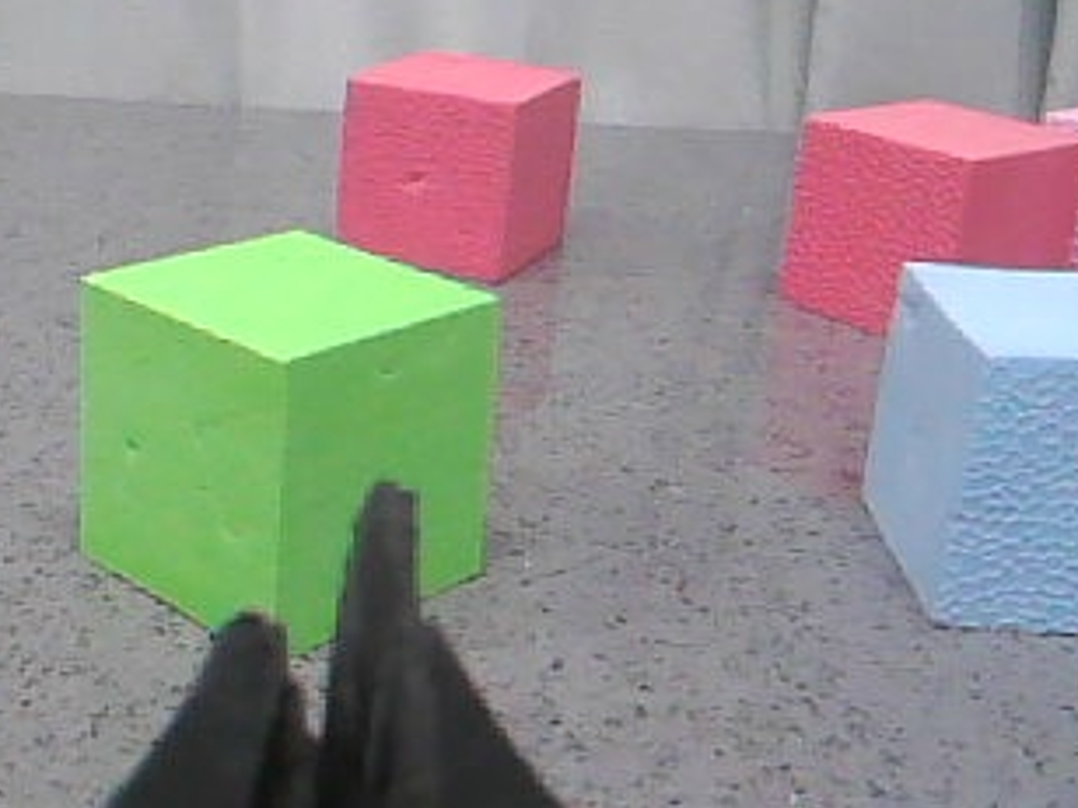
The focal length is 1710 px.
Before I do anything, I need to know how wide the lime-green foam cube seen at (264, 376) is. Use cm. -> To grasp the lime-green foam cube seen at (264, 376), the gripper must open about 8.3 centimeters.
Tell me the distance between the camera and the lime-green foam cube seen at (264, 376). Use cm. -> The distance between the lens and the lime-green foam cube seen at (264, 376) is 30.5 centimeters.
